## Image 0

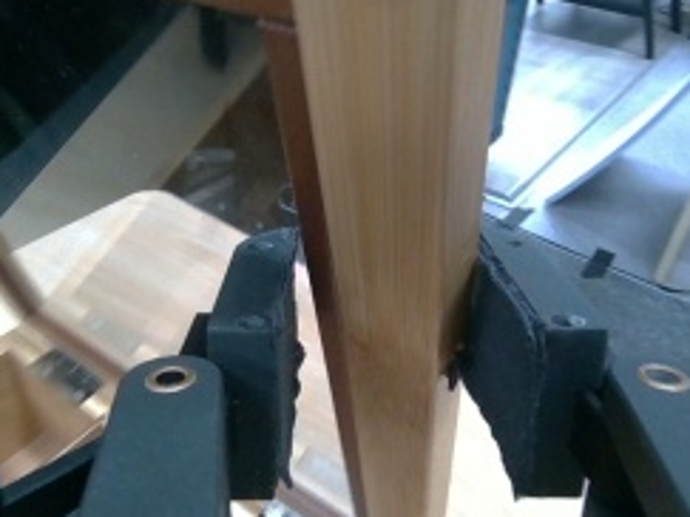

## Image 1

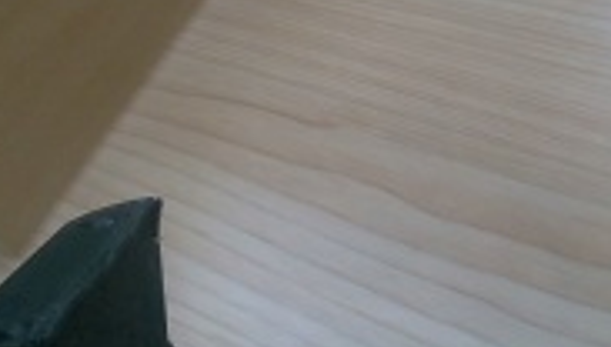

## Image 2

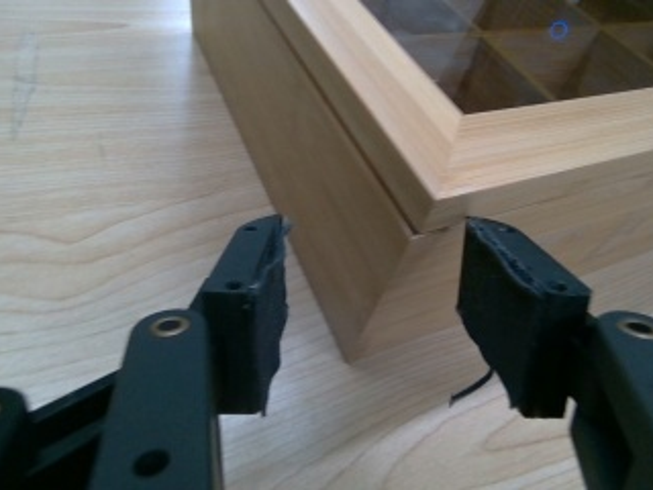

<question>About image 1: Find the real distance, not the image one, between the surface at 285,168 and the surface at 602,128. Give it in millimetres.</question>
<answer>94 millimetres.</answer>
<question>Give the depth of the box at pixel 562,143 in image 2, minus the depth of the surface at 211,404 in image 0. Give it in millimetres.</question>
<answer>54 millimetres.</answer>
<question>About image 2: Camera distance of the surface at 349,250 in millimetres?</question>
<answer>136 millimetres.</answer>
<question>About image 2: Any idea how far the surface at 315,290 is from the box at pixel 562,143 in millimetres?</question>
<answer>97 millimetres.</answer>
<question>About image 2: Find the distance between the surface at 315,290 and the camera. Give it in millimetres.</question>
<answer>172 millimetres.</answer>
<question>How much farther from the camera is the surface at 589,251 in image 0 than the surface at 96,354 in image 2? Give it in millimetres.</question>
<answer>1526 millimetres.</answer>
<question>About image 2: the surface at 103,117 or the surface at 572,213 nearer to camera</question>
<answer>The surface at 572,213.</answer>
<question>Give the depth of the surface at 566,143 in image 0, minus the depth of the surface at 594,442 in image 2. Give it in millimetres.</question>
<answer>2098 millimetres.</answer>
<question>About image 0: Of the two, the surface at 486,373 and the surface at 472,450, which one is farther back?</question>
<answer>The surface at 472,450.</answer>
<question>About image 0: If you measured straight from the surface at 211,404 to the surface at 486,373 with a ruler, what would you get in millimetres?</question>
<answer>43 millimetres.</answer>
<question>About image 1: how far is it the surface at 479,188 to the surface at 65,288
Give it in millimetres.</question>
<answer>148 millimetres.</answer>
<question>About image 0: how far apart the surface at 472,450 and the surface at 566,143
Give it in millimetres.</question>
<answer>2011 millimetres.</answer>
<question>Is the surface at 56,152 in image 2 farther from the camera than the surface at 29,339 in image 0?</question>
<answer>No.</answer>
